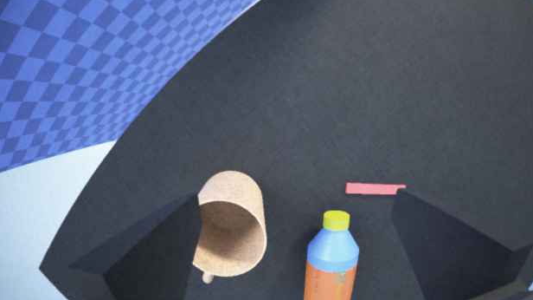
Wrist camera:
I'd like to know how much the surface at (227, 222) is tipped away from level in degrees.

0 degrees

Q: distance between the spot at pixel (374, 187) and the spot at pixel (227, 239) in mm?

193 millimetres

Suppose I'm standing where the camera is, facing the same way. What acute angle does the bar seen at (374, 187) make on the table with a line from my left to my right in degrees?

4 degrees

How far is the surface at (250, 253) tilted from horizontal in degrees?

90 degrees

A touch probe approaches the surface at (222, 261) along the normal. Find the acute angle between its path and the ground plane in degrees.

0 degrees

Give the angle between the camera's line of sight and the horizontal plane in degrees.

81 degrees

